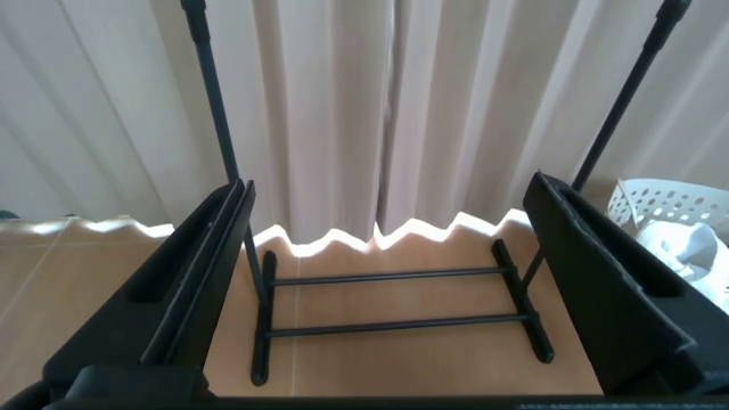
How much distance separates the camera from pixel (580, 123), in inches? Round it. 41
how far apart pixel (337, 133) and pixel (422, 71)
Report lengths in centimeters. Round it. 27
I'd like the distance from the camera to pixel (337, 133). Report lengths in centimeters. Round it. 99
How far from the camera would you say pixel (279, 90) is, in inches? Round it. 34
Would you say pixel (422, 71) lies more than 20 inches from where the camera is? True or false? true
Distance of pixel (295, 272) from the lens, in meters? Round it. 1.17
